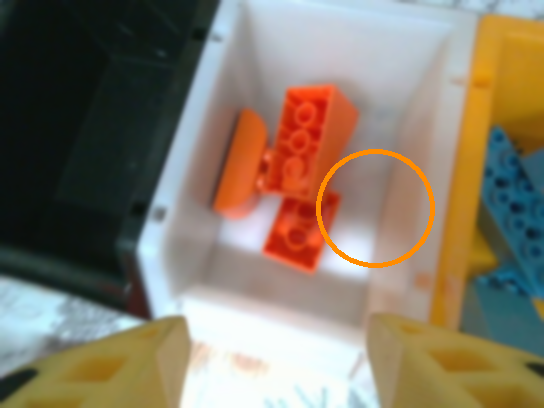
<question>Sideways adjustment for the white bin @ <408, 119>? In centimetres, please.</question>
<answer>7.9 right</answer>
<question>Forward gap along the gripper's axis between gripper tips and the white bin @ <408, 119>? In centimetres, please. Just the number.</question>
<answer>12.8</answer>
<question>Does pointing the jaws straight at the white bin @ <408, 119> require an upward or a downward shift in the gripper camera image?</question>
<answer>up</answer>
